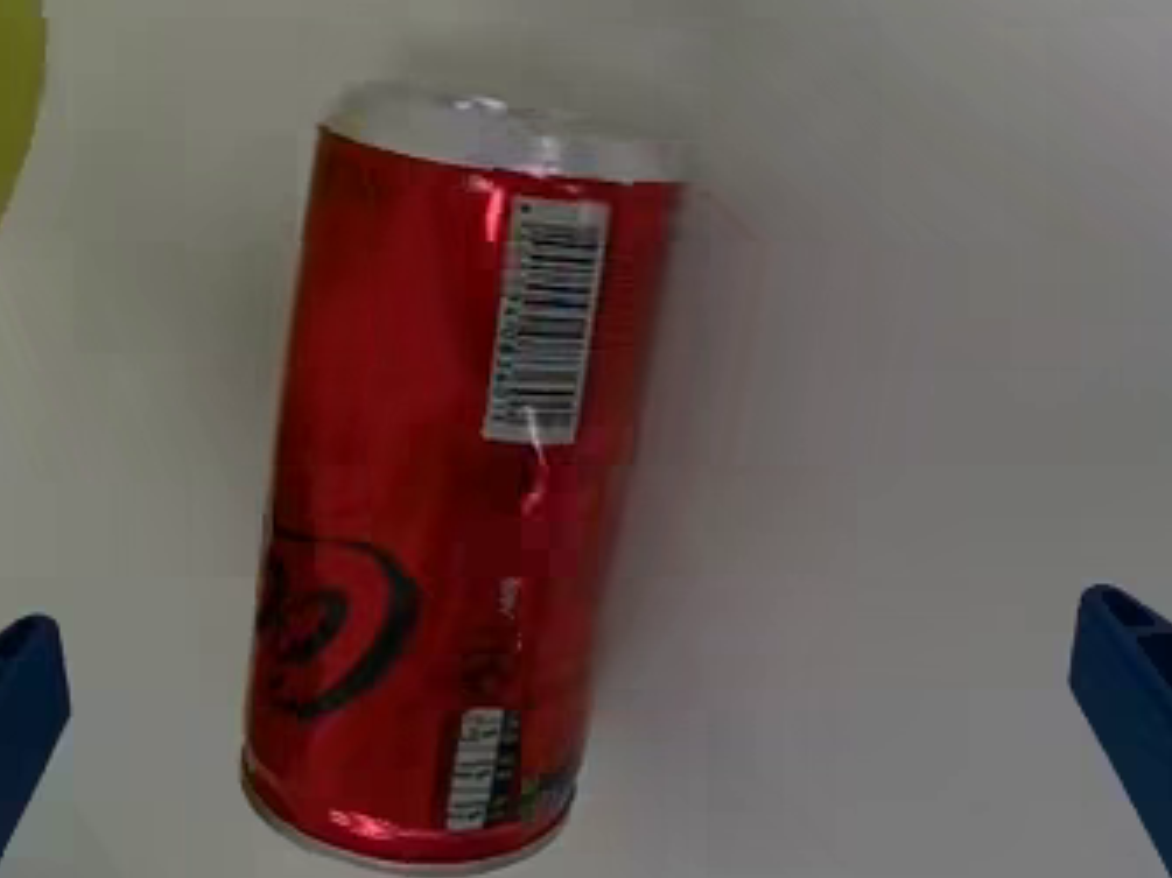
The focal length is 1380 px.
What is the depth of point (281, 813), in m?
0.192
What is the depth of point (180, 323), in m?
0.254
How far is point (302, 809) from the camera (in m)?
0.189
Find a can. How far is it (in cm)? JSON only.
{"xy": [470, 337], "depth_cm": 17.4}
